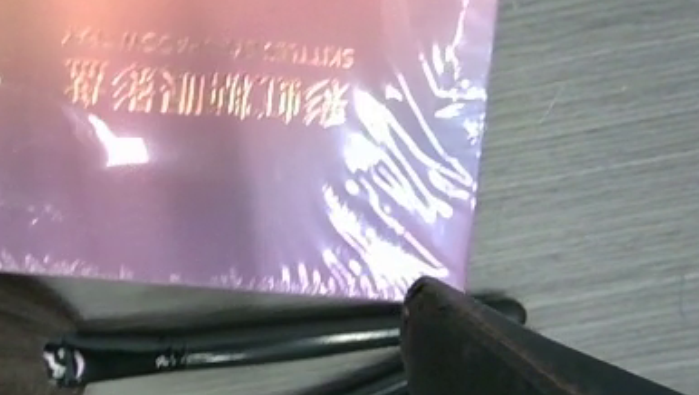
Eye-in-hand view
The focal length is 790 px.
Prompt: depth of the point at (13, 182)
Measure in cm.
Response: I'd say 23 cm.

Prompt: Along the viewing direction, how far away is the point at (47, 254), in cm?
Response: Looks like 23 cm.

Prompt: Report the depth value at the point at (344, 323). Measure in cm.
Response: I'd say 25 cm.

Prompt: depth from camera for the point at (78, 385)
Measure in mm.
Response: 235 mm.

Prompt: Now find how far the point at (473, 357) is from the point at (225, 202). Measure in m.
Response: approx 0.13 m

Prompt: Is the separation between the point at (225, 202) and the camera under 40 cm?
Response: Yes.

